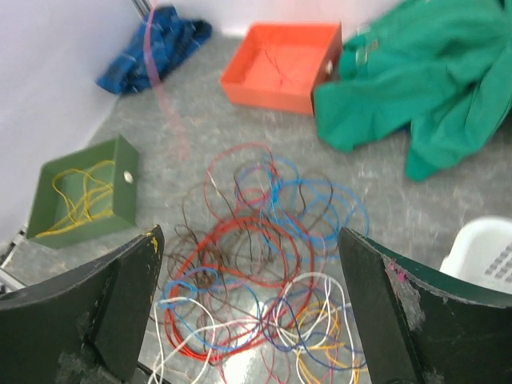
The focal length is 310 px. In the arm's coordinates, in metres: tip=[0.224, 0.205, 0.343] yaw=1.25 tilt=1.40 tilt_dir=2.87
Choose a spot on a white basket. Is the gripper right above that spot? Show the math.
White basket: pixel (478, 260)
Going straight down, the gripper lands at: (324, 324)
Error right in the image ≈ 0.191 m
Error up in the image ≈ 0.054 m
Image right, in the arm's axes = (cos(yaw), sin(yaw)) = (cos(1.25), sin(1.25)) = (0.315, 0.949)
Image up, in the arm's axes = (-sin(yaw), cos(yaw)) = (-0.949, 0.315)
Move = error right · image right + error up · image up = 0.191 · (0.315, 0.949) + 0.054 · (-0.949, 0.315) = (0.009, 0.198) m
Target = tip + move = (0.224, 0.205) + (0.009, 0.198) = (0.233, 0.403) m
Distance to move = √(0.009² + 0.198²) = 0.198 m
Lined up (within 0.02 m)? 0.198 ≥ 0.02, so no
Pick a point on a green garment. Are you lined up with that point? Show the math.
Green garment: pixel (429, 67)
Going straight down, the gripper lands at: (324, 324)
Error right in the image ≈ 0.194 m
Error up in the image ≈ 0.306 m
Image right, in the arm's axes = (cos(yaw), sin(yaw)) = (cos(1.25), sin(1.25)) = (0.315, 0.949)
Image up, in the arm's axes = (-sin(yaw), cos(yaw)) = (-0.949, 0.315)
Move = error right · image right + error up · image up = 0.194 · (0.315, 0.949) + 0.306 · (-0.949, 0.315) = (-0.229, 0.280) m
Target = tip + move = (0.224, 0.205) + (-0.229, 0.280) = (-0.005, 0.485) m
Distance to move = √((-0.229)² + 0.280²) = 0.362 m
Lined up (within 0.02 m)? 0.362 ≥ 0.02, so no
